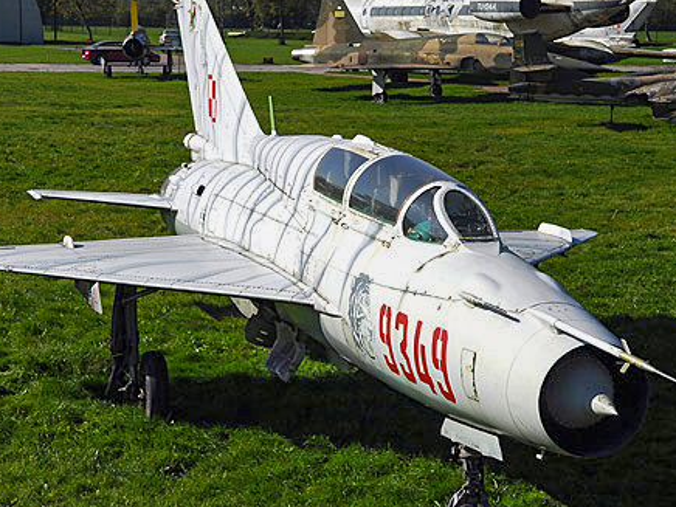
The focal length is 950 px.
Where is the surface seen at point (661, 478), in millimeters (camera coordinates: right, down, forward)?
(3302, 2297, 9843)

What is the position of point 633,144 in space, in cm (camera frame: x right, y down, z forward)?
(922, -339, 3000)

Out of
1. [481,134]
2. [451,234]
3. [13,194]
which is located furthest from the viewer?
[481,134]

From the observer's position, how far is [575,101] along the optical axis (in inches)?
1323

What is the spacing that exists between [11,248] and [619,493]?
292 inches

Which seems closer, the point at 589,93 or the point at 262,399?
the point at 262,399

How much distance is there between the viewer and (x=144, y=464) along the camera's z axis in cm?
982

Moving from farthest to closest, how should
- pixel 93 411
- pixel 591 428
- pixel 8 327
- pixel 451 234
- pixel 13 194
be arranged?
pixel 13 194 > pixel 8 327 > pixel 93 411 > pixel 451 234 > pixel 591 428

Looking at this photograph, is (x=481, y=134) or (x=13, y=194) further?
(x=481, y=134)

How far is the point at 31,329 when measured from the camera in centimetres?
1384

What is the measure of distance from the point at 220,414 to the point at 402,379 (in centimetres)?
338

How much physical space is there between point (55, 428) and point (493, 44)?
1349 inches

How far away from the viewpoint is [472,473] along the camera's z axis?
8287 mm

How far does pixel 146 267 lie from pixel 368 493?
11.7 ft

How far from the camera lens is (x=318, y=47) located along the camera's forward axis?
4712 centimetres

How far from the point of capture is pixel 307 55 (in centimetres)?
4714

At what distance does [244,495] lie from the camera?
925 cm

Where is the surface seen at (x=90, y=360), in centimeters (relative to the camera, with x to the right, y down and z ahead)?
(-329, 142, 1264)

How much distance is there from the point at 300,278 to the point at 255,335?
1558mm

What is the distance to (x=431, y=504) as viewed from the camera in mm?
9144

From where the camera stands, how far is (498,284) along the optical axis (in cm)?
798

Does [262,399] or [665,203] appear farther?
[665,203]

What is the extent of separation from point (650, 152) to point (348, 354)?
21640mm
